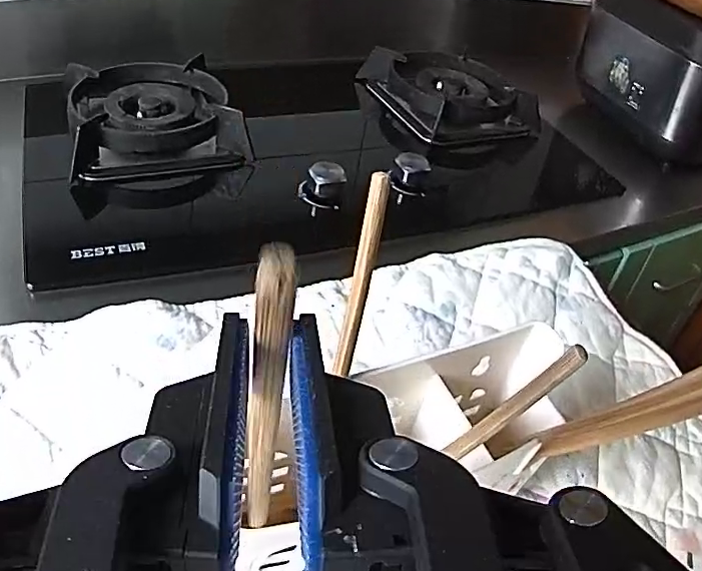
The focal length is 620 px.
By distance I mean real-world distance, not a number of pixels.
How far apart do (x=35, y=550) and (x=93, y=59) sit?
88.4cm

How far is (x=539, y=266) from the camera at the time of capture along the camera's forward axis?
0.60 m

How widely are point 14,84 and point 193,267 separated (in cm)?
46.4

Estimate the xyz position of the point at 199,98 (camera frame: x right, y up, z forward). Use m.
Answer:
(-0.177, 0.219, 0.690)

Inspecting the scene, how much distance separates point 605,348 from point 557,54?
2.868ft

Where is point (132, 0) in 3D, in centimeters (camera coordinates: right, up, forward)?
(-30.8, 40.2, 77.2)

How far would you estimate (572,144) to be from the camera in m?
0.88

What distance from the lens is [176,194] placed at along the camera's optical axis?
2.067ft

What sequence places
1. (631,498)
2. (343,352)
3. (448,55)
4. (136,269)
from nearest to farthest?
(343,352), (631,498), (136,269), (448,55)

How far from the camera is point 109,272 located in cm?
52.6

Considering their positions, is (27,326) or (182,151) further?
(182,151)

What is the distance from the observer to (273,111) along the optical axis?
799mm

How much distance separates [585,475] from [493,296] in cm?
19.3

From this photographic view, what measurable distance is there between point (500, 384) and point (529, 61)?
952 millimetres

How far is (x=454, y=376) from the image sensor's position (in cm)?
32.4

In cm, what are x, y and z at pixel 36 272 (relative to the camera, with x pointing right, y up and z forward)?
(-28.0, 0.4, 50.4)

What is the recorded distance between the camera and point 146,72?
72.1 cm

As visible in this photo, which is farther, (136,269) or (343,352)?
(136,269)

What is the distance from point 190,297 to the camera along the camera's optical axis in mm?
528

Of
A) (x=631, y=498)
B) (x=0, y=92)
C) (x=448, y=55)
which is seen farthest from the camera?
(x=448, y=55)

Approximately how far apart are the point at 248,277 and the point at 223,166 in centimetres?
17.7

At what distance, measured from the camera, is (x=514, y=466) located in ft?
0.95

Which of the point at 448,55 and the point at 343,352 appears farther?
the point at 448,55
